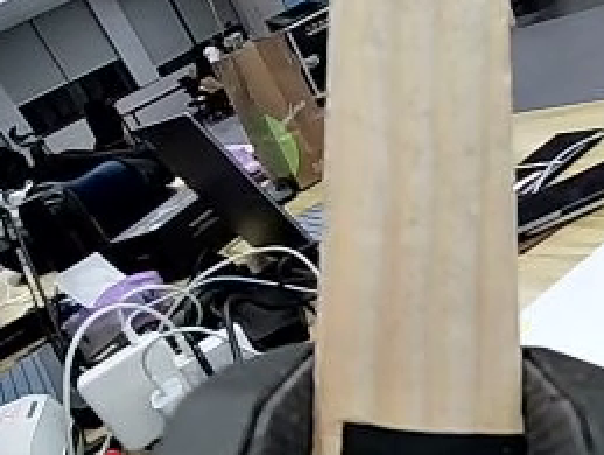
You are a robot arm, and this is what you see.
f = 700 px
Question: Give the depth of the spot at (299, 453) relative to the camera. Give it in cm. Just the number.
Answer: 8.2

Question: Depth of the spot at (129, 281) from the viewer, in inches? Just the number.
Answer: 42.3

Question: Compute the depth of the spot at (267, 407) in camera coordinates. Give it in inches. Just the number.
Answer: 3.1

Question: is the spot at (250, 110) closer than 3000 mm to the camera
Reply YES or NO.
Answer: YES

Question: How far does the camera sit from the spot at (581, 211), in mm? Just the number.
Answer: 668

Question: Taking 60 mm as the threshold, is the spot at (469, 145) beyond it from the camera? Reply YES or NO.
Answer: YES

